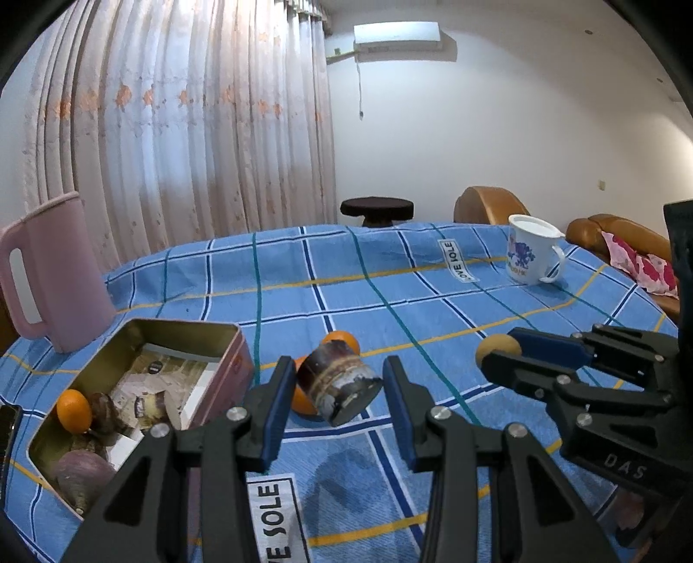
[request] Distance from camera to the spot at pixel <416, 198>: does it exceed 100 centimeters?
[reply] Yes
